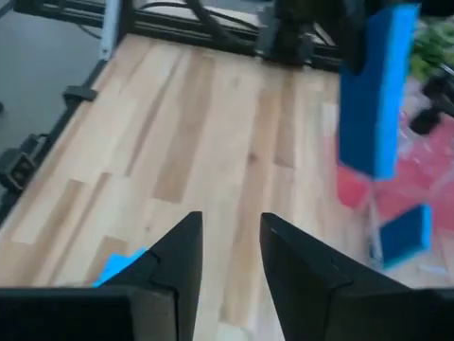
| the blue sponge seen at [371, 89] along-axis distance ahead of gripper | 10.7 centimeters |
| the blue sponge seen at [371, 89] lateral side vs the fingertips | right |
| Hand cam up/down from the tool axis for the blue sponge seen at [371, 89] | up |
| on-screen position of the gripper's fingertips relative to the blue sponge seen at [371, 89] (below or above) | below |
